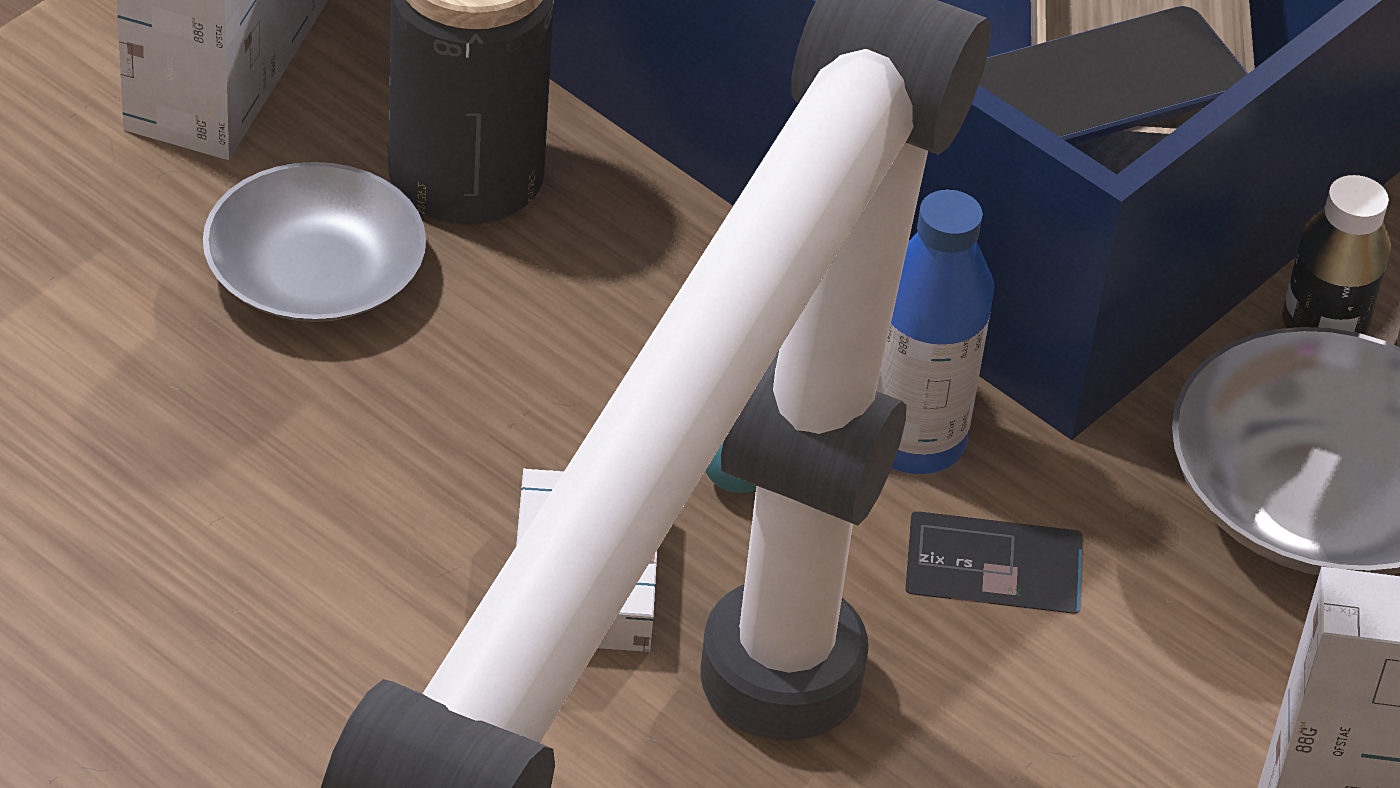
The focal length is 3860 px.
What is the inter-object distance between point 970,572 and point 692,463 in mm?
473

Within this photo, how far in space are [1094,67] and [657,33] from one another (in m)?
0.241

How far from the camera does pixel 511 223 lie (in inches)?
80.73

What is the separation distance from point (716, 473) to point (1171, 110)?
349mm

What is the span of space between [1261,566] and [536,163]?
43.6cm

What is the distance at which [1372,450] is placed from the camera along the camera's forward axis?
1.976 m

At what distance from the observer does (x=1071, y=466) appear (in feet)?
6.428

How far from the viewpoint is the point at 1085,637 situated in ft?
6.178

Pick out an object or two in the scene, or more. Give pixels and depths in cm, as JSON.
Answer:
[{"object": "phone", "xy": [1116, 74], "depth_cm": 208.4}, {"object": "bottle", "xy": [1340, 260], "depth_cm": 196.4}]

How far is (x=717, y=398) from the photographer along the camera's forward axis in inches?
57.86

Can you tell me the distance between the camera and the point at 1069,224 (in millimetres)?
1883

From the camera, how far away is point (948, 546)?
1.916m

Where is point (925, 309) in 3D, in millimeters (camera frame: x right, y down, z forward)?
(109, -41, 1866)

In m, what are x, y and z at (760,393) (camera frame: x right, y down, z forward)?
(0.027, 0.000, 1.704)

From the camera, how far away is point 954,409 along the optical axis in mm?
1919

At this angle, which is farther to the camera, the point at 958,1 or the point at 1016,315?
the point at 958,1

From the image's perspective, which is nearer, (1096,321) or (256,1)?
(1096,321)

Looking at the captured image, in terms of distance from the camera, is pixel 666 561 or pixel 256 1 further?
pixel 256 1
